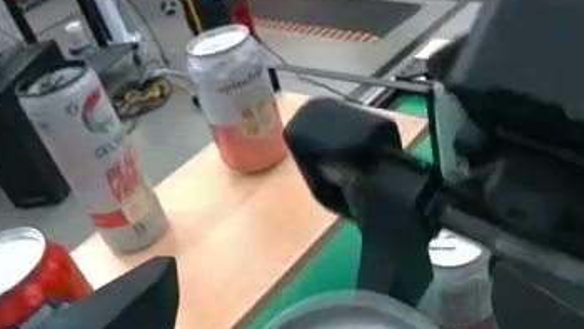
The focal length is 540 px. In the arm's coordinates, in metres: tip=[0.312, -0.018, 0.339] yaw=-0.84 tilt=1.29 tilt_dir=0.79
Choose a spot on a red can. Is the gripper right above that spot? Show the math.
Red can: at (17, 276)
Where the gripper would land: (345, 321)
Error right in the image ≈ -0.166 m
Error up in the image ≈ 0.114 m
Image right, in the arm's axes = (cos(yaw), sin(yaw)) = (cos(-0.84), sin(-0.84)) = (0.667, -0.745)
Image up, in the arm's axes = (-sin(yaw), cos(yaw)) = (0.745, 0.667)
Move = error right × image right + error up × image up = -0.166 × (0.667, -0.745) + 0.114 × (0.745, 0.667) = (-0.026, 0.200) m
New position = tip + move = (0.312, -0.018) + (-0.026, 0.200) = (0.286, 0.182) m
Length of the move = √((-0.026)² + 0.200²) = 0.202 m
Lined up (within 0.02 m)? 0.202 ≥ 0.02, so no
